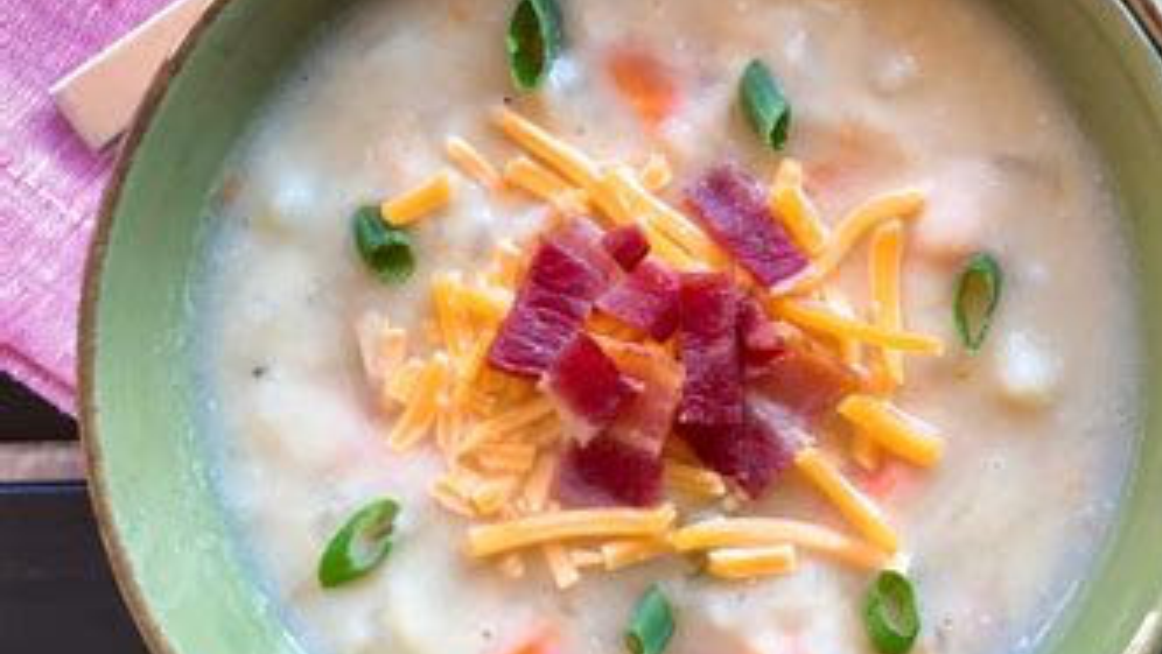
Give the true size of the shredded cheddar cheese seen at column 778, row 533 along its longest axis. ~2.9 centimetres
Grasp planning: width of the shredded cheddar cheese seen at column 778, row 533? ~0.3 centimetres
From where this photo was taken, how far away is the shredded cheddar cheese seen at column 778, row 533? ~41.4 centimetres
